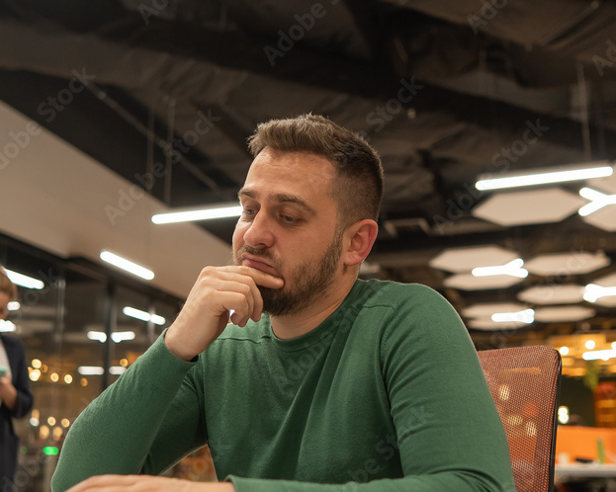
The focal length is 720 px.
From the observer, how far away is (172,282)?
10.4 metres

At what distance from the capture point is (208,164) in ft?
28.7

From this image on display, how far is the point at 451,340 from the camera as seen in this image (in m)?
1.06

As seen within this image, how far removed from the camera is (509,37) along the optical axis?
4.48 m

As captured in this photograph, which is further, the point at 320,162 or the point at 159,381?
the point at 320,162

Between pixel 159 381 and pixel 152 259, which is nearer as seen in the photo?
pixel 159 381

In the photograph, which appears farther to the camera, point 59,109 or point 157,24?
point 59,109

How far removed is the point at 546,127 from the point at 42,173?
4.88 m

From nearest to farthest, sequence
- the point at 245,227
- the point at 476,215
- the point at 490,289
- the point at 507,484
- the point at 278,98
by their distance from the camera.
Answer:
the point at 507,484 → the point at 245,227 → the point at 278,98 → the point at 476,215 → the point at 490,289

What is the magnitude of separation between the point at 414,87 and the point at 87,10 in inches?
107

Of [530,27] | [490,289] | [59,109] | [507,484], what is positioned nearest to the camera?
[507,484]

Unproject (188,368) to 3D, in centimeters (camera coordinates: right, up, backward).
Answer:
(-19, -20, -115)

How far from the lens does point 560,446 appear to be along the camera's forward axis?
880cm

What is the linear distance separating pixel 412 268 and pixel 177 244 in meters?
4.69

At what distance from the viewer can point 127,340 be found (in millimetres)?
9611

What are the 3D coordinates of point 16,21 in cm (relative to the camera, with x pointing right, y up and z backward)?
(-186, 144, -441)

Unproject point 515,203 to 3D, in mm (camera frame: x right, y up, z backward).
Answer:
(2215, 466, -7870)

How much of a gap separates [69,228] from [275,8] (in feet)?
12.1

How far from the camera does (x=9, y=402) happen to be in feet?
11.1

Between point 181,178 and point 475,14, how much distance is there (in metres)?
5.21

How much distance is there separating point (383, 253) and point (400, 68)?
4878 millimetres

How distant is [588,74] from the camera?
616cm

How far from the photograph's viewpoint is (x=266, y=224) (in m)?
1.30
